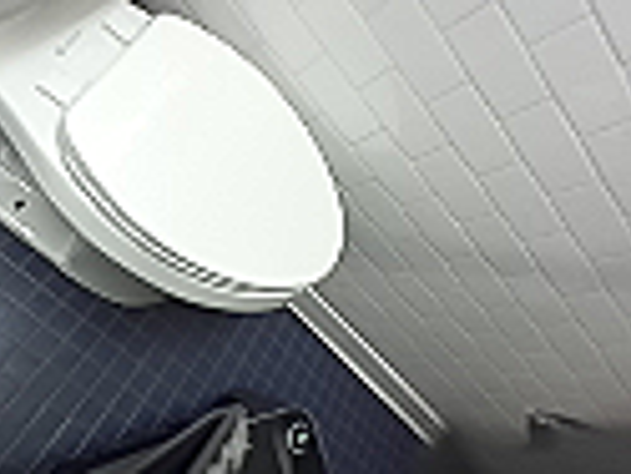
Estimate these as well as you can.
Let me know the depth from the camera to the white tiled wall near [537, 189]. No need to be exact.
roughly 71 cm
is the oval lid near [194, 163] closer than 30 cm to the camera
no
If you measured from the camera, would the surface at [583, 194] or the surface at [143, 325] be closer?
the surface at [583, 194]
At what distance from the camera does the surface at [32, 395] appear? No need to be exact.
roughly 81 cm
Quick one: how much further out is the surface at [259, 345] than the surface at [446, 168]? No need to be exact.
roughly 42 cm
